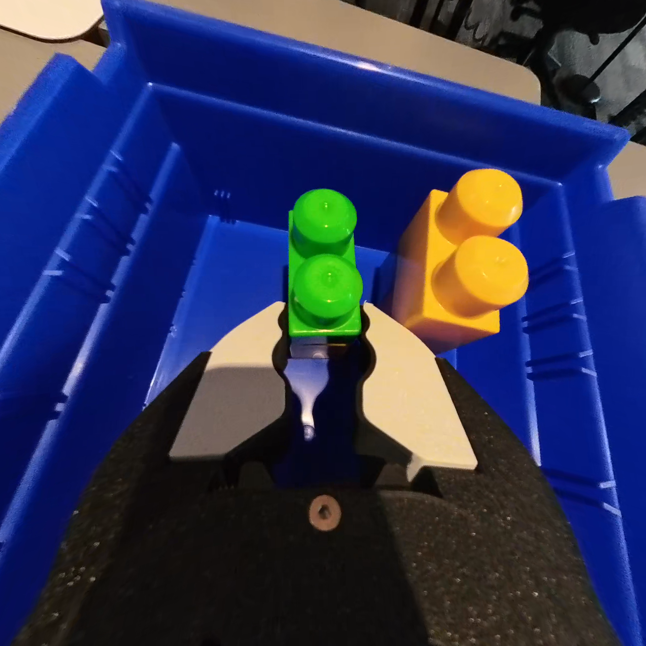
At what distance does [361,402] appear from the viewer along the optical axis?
0.243 feet

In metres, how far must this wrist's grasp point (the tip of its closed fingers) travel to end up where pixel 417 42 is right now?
0.334

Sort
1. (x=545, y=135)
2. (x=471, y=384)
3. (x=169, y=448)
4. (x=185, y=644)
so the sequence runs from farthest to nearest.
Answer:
(x=471, y=384)
(x=545, y=135)
(x=169, y=448)
(x=185, y=644)

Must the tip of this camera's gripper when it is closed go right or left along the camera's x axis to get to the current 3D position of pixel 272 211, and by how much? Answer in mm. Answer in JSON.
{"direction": "left", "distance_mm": 33}

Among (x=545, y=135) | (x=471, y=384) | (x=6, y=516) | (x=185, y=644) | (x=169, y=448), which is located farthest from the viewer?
(x=471, y=384)

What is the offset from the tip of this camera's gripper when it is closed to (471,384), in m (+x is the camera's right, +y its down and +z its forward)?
(0.091, 0.048, 0.021)

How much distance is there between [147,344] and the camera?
0.474 feet

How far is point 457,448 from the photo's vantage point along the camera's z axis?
63 mm

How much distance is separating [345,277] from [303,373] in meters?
0.084

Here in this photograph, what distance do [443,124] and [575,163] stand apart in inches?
2.57

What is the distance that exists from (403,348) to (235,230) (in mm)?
152

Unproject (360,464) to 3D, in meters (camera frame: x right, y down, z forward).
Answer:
(0.021, 0.082, 0.156)

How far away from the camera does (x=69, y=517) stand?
0.111 meters

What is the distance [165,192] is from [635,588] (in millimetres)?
239

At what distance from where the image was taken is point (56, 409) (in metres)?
0.100

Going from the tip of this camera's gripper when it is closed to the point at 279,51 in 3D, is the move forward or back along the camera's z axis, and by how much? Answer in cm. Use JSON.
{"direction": "back", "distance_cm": 4.0}

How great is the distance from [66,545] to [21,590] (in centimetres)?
9.7

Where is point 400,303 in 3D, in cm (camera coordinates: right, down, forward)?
(3.8, -0.9, 13.2)

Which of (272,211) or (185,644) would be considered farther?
(272,211)

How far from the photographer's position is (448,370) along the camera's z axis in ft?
0.280

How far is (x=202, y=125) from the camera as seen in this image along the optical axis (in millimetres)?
133

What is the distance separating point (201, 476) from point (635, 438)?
136mm

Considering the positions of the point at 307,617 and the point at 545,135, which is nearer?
the point at 307,617

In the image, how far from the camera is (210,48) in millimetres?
105

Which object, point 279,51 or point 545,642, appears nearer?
point 545,642

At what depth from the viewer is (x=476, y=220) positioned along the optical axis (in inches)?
3.98

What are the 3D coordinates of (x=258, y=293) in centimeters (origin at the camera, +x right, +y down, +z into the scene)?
(-4.3, -1.9, 18.0)
